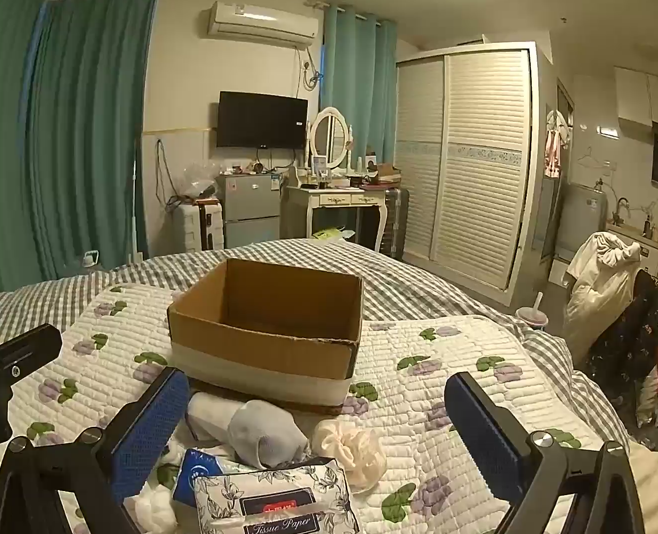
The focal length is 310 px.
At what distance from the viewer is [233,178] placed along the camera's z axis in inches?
73.48

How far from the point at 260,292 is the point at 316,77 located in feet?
8.22

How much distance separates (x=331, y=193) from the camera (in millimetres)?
2258

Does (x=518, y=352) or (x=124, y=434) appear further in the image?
(x=518, y=352)

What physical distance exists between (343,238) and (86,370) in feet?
7.63

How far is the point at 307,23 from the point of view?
196.7 cm

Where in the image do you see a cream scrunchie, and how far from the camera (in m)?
[353,448], 0.244 m

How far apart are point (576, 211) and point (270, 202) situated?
2965mm

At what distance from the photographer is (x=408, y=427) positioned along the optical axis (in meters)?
0.31

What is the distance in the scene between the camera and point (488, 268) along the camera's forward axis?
224.7 centimetres

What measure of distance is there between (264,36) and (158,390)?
2678mm

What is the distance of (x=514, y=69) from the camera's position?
5.382 feet

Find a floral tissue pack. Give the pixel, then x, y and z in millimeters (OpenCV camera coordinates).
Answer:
(276, 521), at (-33, 170, 152)

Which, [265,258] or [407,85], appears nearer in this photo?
[265,258]

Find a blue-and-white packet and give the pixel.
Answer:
(196, 473)

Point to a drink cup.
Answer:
(533, 319)

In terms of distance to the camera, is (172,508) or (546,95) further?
(546,95)

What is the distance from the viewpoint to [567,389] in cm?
31.2

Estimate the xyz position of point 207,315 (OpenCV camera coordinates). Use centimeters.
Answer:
(-17.8, 7.1, 42.2)

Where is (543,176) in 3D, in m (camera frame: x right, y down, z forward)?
(1.690, -0.732, 1.914)

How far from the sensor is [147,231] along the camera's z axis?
1.97 m

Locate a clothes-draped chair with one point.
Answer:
(618, 306)

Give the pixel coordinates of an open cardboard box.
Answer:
[269,331]
